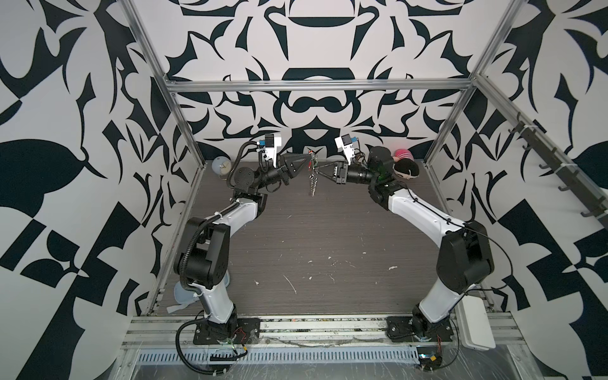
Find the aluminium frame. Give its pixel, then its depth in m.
(175, 85), 0.951 m
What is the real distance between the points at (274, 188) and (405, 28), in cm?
70.6
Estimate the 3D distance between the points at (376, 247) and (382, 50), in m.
0.738
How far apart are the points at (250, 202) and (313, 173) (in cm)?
20.2
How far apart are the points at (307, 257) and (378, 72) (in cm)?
77.0
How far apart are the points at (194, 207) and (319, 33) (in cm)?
87.5
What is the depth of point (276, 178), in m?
0.715
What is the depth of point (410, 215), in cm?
58.7
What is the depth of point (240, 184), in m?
0.642
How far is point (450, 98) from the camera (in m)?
1.029
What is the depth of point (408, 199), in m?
0.602
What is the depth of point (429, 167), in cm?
129.2
